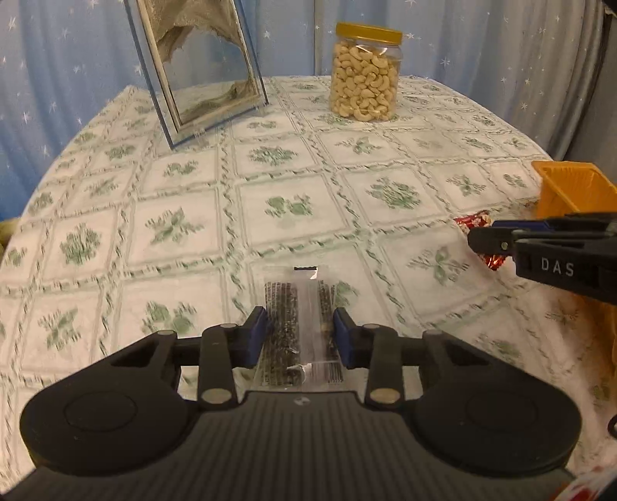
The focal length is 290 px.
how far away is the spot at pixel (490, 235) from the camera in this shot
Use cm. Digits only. 16.6
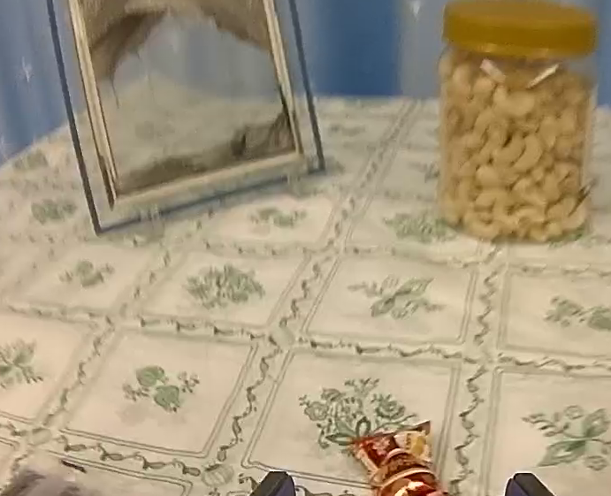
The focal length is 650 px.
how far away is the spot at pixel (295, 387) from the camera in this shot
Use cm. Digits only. 30.3
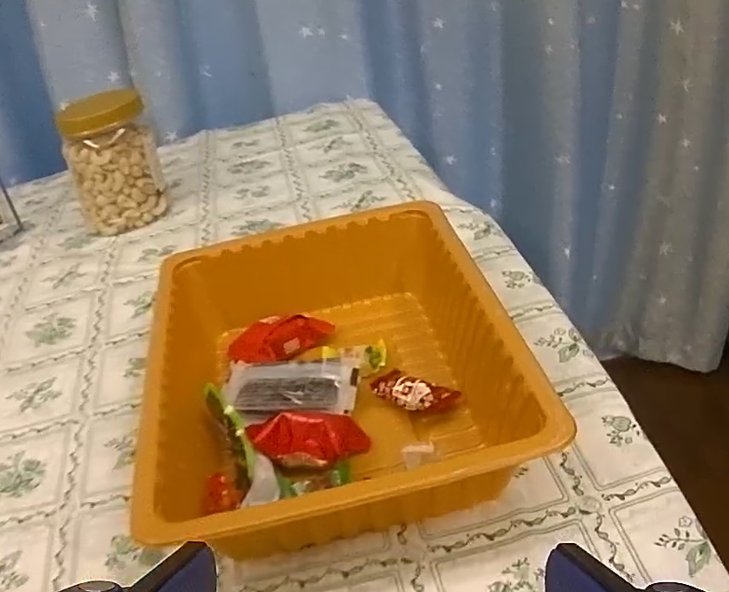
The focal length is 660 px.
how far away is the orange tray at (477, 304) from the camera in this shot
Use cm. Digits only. 39.4
